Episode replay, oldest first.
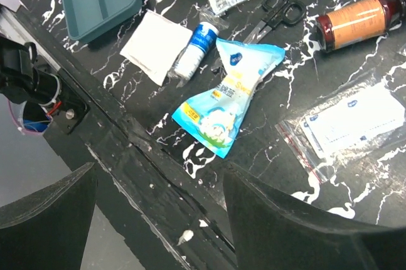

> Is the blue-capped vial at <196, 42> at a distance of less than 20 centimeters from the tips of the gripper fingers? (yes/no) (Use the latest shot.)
no
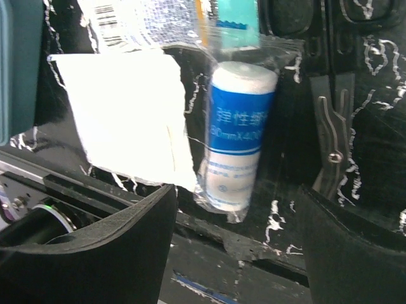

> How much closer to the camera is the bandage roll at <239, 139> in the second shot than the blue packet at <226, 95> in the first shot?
21.9 centimeters
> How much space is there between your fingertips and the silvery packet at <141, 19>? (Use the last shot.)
10.3 centimeters
